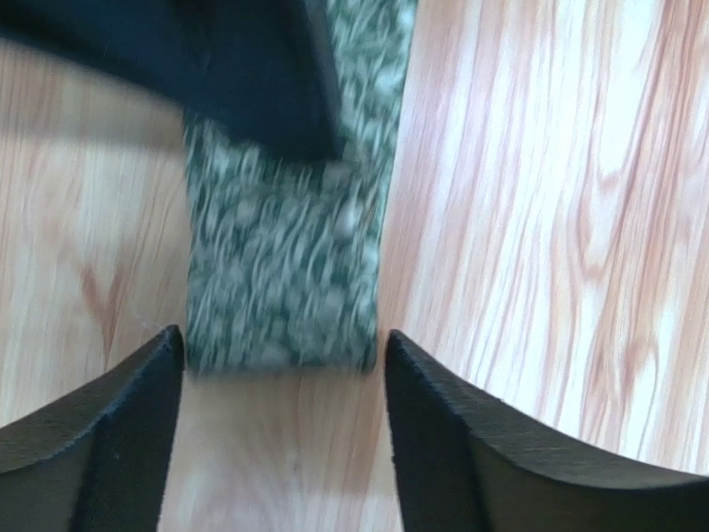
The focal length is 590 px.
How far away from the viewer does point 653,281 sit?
16.6cm

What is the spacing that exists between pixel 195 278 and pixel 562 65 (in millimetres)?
110

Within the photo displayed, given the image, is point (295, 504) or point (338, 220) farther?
point (295, 504)

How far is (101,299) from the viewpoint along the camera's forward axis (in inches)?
5.84

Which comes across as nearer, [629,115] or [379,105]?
[379,105]

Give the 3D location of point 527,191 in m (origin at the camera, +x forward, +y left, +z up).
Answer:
(0.160, -0.045, 0.019)

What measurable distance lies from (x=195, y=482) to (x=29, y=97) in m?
0.11

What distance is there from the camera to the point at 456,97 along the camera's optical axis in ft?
0.51

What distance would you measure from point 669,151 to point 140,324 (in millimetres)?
147

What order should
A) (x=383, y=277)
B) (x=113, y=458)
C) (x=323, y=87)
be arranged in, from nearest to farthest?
(x=113, y=458) → (x=323, y=87) → (x=383, y=277)

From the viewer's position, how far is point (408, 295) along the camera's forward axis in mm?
158

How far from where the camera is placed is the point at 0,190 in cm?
14.3

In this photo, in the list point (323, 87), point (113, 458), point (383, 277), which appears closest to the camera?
point (113, 458)

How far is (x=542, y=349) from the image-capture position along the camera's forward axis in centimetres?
16.4

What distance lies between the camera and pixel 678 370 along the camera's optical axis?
0.17 metres

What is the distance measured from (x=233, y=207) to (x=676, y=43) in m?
0.12

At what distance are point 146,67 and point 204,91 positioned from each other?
0.01m

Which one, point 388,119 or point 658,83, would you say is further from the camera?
point 658,83

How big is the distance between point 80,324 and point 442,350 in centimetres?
9.7

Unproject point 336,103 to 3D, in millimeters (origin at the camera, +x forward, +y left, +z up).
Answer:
(121, 4, 33)

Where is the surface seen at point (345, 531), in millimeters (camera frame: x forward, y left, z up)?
(161, 3, -74)

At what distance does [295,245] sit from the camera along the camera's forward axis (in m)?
0.14

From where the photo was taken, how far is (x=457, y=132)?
0.514ft
